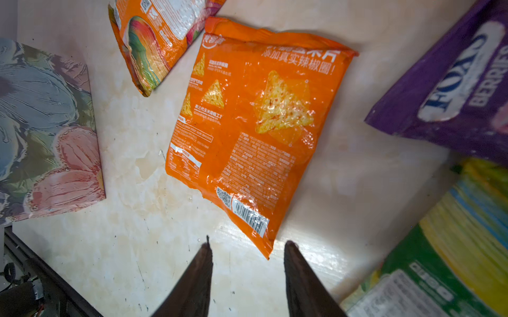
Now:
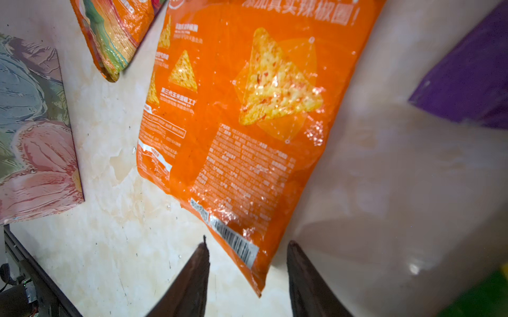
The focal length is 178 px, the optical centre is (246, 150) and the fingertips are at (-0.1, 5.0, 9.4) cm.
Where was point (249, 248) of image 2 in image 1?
[261, 220]
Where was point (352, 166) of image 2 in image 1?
[333, 162]
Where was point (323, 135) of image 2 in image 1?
[313, 141]
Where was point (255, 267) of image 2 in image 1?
[266, 235]
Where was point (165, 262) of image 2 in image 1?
[184, 246]
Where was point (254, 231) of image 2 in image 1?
[266, 208]
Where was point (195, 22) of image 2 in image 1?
[226, 61]
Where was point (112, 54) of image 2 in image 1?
[149, 75]
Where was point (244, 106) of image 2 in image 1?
[259, 120]
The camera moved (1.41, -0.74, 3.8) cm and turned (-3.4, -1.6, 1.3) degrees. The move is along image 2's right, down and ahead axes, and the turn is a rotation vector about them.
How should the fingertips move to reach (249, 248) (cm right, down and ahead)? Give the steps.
Match in image 1: (261, 220)
Lens distortion: small
Corrected for the turn = (261, 220) rotated by (3.4, 1.6, -1.3) degrees = (267, 208)
Shift in y = 208 − 248 = -40 px
Pixels from centre = 208 − 150 = 58 px
Depth = (focal length × move down − pixels from centre × move ahead) ÷ shift = (178 × (-0.74) − 58 × 3.8) ÷ (-40) = (-131.72 − 220.4) ÷ (-40) = -352.12 ÷ (-40) = 8.8 cm
Right of the camera ≈ 0.1 cm
Down from the camera ≈ 4.5 cm
From the fingertips = (right, down, depth) − fingertips = (0.1, 4.5, 8.8) − (-0.1, 5.0, 9.4) = (0.2, -0.5, -0.6) cm
Between the fingers? yes
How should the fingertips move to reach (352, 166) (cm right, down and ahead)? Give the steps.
Match in image 1: (333, 162)
Lens distortion: small, but non-square pixels can throw off triangulation
Depth ≈ 8.4 cm
Right of the camera = (x − centre x) × depth ÷ focal length = (352 − 246) × 8.4 ÷ 178 = 5.0 cm
Down from the camera = (y − centre y) × depth ÷ focal length = (166 − 150) × 8.4 ÷ 178 = 0.8 cm
From the fingertips = (right, down, depth) − fingertips = (5.0, 0.8, 8.4) − (-0.1, 5.0, 9.4) = (5.1, -4.2, -1.0) cm
Between the fingers? no
